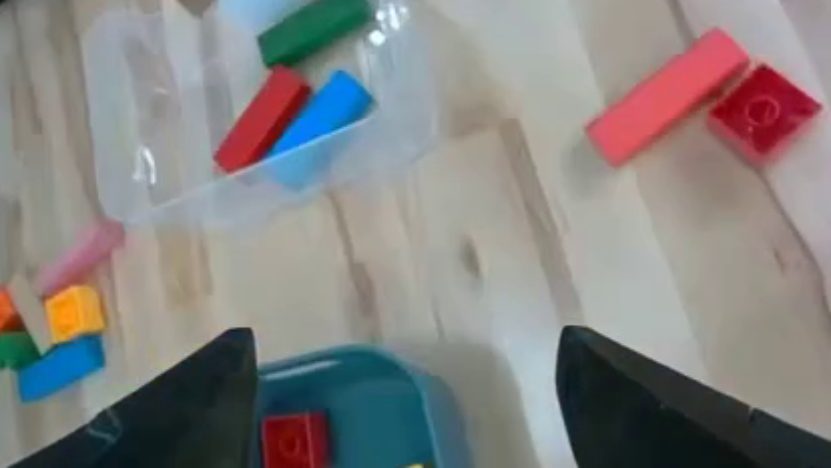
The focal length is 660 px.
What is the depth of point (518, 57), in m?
0.363
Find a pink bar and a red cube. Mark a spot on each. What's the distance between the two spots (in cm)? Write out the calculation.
Pink bar: at (665, 97), depth: about 31.2 cm
Red cube: at (294, 432), depth: about 36.8 cm
Difference in the image plane: about 25.4 cm
Depth difference = 36.8 - 31.2 = 5.6 cm
Distance = sqrt(difference in the image plane^2 + depth difference^2) = sqrt(25.4^2 + 5.6^2) = 26.0 cm
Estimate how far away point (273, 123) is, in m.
0.410
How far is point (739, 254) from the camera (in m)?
0.302
